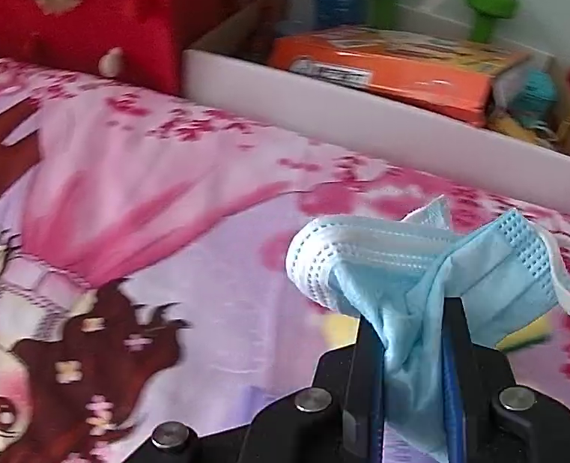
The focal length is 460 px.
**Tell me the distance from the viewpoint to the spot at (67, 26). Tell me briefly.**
Estimated at 0.408 m.

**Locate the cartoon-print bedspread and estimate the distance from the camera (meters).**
(57, 249), 0.271 m

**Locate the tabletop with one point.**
I can't find the tabletop in this picture.

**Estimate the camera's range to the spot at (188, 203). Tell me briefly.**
Maybe 0.314 m.

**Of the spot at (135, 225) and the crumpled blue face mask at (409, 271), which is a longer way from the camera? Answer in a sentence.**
The spot at (135, 225), it's more distant.

